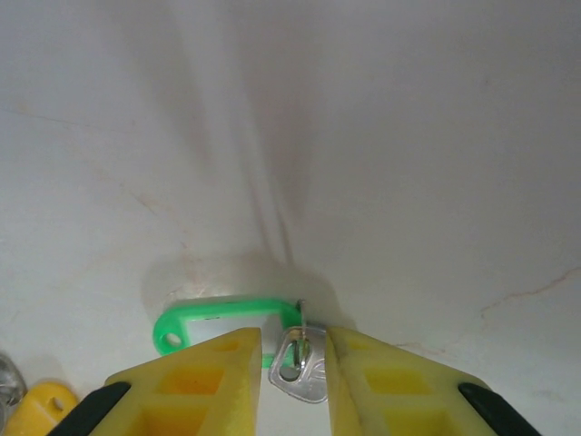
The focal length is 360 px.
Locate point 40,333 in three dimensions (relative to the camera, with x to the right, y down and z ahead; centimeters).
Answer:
(-8.5, 3.9, 12.0)

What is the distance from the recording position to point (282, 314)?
4.07 inches

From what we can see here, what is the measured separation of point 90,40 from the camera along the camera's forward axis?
9.5 centimetres

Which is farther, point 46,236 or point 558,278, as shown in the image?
point 46,236

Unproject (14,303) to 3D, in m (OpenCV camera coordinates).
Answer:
(-0.092, 0.029, 0.119)

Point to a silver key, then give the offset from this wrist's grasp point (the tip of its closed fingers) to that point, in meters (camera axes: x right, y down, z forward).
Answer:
(306,371), offset (0.004, 0.013, 0.014)

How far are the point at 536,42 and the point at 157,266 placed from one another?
0.11 metres

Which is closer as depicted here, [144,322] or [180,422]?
[180,422]

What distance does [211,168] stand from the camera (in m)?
0.10

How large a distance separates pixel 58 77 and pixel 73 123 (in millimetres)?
13

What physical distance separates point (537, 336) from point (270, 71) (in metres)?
0.10

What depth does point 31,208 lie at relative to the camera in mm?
110

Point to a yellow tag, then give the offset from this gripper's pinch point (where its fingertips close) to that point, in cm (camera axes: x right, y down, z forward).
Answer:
(41, 403), offset (-8.7, 3.1, 2.9)

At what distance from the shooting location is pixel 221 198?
0.327 feet

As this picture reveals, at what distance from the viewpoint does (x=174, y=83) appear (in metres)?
0.09

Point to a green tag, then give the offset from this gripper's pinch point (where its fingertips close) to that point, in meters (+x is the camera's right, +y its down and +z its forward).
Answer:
(231,313), offset (-0.018, -0.005, 0.012)

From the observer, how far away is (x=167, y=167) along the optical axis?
10.0 cm

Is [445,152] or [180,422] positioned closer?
[180,422]

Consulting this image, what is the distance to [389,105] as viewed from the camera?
8.8 cm

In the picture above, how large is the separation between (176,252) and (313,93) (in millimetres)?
59
